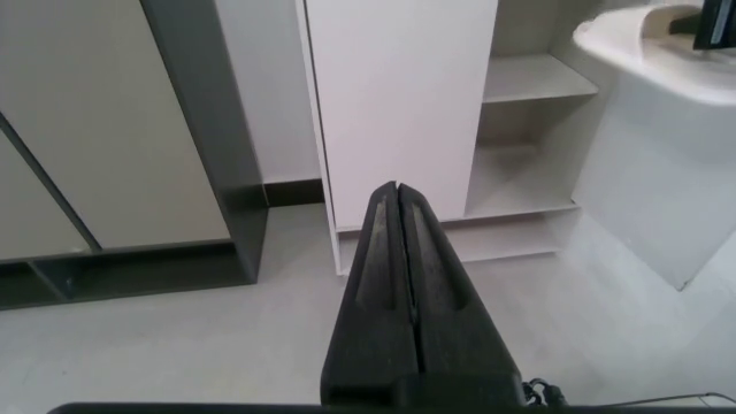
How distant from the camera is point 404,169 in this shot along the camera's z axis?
0.596m

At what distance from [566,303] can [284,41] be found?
703mm

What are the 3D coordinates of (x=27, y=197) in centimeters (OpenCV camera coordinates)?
(-50.8, -2.2, 56.9)

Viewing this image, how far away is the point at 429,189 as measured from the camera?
62.6 cm

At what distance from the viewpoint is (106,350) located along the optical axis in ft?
2.181

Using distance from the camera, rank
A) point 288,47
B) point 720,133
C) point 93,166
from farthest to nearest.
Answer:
point 288,47 > point 93,166 > point 720,133

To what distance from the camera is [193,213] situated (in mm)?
613

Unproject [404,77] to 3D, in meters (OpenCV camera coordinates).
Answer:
(0.051, -0.177, 0.501)

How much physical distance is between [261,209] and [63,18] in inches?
19.06

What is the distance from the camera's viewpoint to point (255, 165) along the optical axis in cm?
82.1

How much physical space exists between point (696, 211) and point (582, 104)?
0.254m

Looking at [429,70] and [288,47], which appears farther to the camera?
[288,47]

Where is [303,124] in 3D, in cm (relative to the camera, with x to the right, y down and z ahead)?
(-13.0, -18.2, 79.4)

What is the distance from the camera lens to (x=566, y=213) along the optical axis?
0.731 meters

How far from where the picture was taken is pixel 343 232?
30.86 inches

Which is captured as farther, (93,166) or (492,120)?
(492,120)

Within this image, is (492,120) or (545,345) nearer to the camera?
(545,345)

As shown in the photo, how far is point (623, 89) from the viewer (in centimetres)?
53.6

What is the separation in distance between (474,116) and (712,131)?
0.876 ft

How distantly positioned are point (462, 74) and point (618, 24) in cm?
19.8

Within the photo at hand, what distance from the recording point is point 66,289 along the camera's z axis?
72.0cm

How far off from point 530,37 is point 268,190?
0.627 m

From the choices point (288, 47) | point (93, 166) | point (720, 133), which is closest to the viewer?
point (720, 133)
